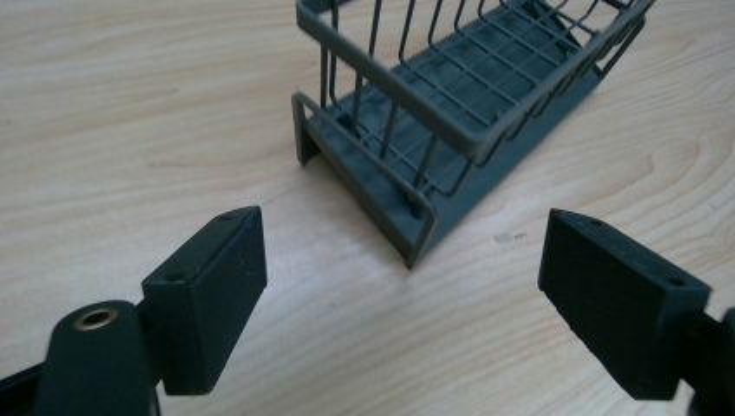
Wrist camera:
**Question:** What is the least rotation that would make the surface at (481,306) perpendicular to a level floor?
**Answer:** About 90 deg.

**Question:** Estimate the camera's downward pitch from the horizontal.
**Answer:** About 59 deg.

